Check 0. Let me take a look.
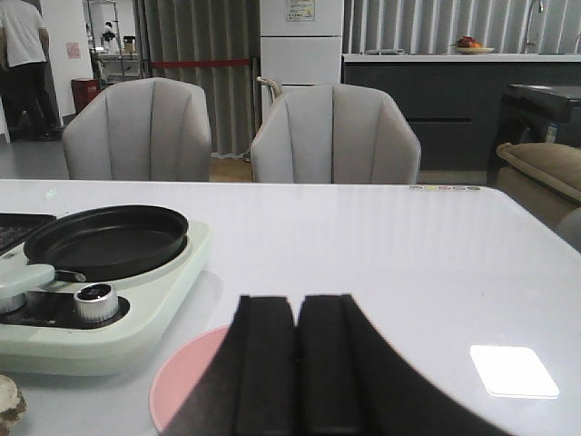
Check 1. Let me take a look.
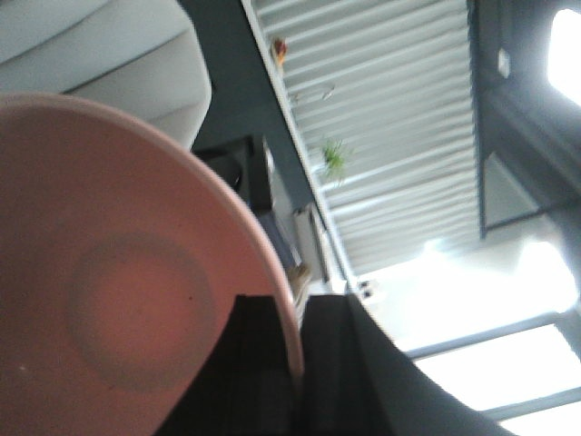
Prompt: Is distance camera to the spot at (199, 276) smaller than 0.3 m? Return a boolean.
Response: true

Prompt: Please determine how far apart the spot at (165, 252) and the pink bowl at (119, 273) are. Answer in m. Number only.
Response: 0.021

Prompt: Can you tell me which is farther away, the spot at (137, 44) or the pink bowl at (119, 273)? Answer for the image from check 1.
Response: spot at (137, 44)

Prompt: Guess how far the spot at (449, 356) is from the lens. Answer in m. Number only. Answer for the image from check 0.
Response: 0.423

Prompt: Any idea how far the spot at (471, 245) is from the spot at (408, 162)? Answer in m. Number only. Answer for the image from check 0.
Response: 0.633

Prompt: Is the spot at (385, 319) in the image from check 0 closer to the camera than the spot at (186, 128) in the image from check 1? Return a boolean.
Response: true

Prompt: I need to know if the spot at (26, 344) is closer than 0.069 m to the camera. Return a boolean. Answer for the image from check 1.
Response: false

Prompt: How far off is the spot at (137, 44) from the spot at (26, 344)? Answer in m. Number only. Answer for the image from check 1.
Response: 0.974

